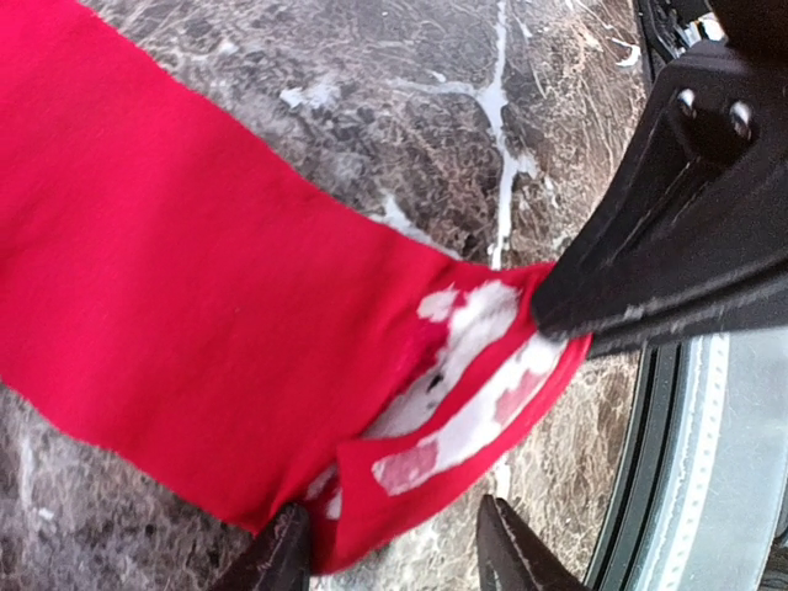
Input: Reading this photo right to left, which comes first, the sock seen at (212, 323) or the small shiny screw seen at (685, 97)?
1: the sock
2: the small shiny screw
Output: 2: the small shiny screw
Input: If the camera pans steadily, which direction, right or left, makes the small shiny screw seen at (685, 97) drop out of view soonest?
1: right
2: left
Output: 2: left
